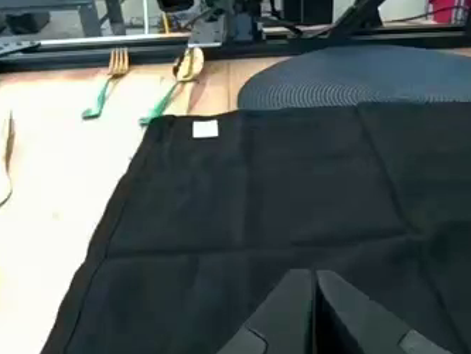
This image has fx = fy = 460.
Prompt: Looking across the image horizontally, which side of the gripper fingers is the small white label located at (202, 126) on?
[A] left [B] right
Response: [A]

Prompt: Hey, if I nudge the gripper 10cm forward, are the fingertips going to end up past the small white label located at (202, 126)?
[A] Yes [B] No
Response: [B]

